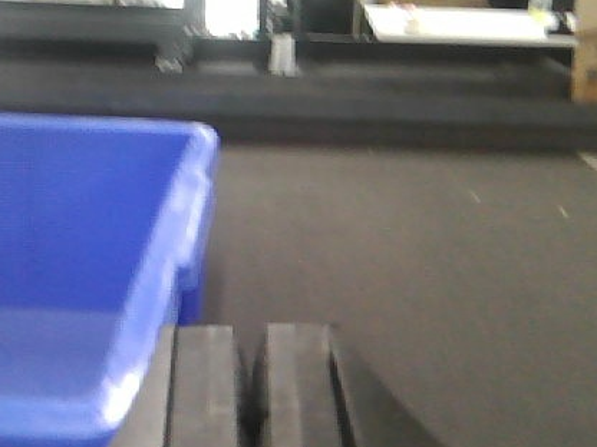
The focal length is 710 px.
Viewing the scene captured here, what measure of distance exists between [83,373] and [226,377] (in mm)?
448

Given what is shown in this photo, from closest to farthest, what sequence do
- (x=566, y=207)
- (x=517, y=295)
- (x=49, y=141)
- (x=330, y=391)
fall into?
1. (x=330, y=391)
2. (x=49, y=141)
3. (x=517, y=295)
4. (x=566, y=207)

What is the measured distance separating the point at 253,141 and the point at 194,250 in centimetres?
70.2

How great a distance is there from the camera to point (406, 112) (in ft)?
3.354

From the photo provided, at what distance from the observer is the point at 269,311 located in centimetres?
61.6

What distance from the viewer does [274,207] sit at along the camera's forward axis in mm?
831

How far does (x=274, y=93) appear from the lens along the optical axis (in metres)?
1.024

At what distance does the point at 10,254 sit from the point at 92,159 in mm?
112

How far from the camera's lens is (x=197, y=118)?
1023 mm

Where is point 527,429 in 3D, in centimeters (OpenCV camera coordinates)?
(15.1, 13.6, 49.9)

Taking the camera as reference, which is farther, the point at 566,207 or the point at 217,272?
the point at 566,207

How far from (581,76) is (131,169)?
929 mm

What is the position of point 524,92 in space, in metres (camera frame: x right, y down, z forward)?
(0.385, -0.226, 1.245)

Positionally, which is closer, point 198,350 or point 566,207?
point 198,350

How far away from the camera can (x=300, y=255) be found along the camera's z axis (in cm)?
71.9

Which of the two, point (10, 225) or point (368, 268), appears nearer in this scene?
point (10, 225)

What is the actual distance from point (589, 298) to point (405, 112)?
435mm

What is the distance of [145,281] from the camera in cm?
31.2

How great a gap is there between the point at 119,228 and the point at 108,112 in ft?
1.681

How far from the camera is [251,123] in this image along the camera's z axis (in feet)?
3.375

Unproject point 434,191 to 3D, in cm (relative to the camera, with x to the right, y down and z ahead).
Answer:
(16.6, -4.0, 88.8)

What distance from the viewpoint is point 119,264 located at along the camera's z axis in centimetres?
57.5

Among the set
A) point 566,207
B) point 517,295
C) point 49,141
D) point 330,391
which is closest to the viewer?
point 330,391
